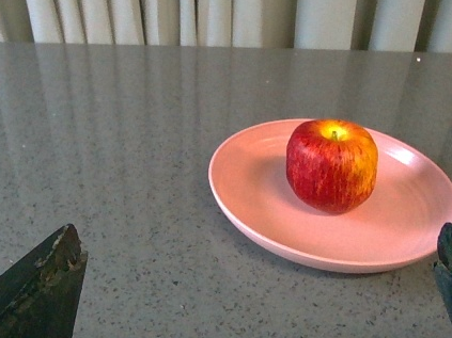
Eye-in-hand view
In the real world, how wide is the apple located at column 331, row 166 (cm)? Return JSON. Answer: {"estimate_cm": 6.6}
